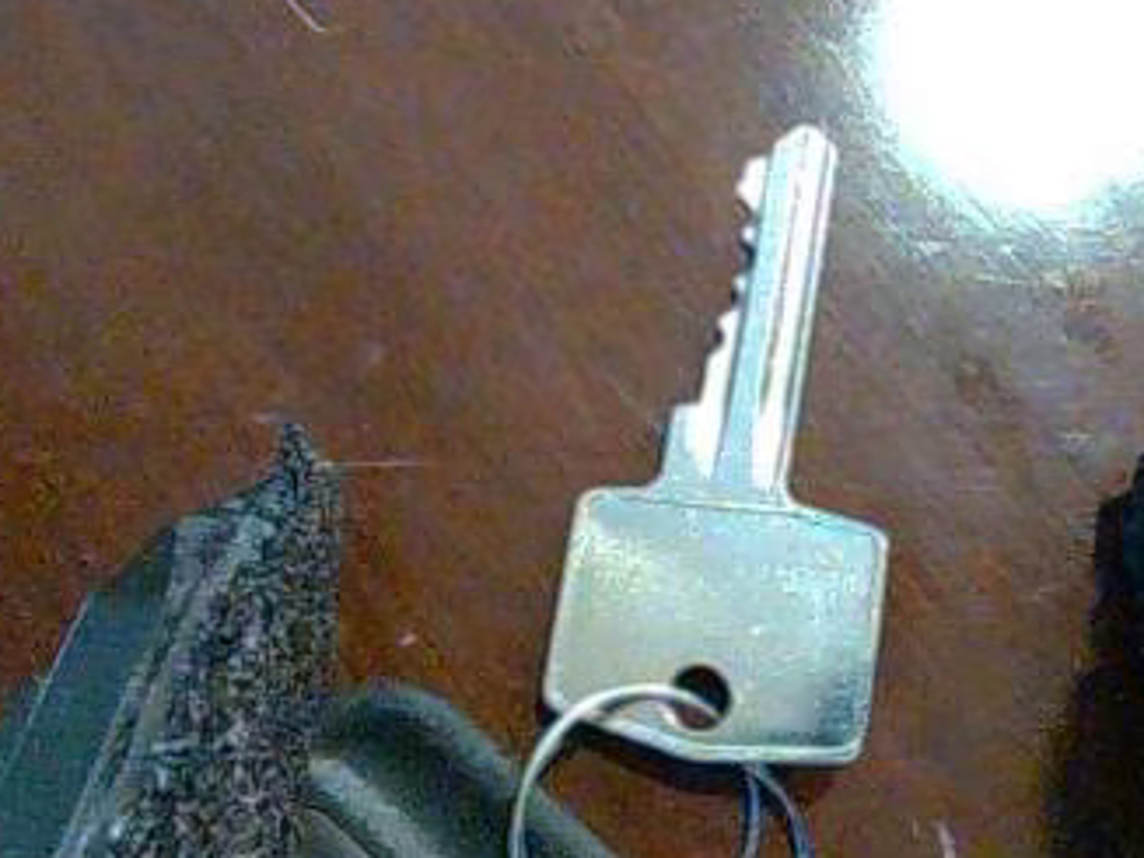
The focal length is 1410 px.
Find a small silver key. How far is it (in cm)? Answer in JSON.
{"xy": [732, 593], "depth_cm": 10.7}
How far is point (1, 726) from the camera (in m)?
0.079
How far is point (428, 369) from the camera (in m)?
0.116
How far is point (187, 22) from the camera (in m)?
0.128
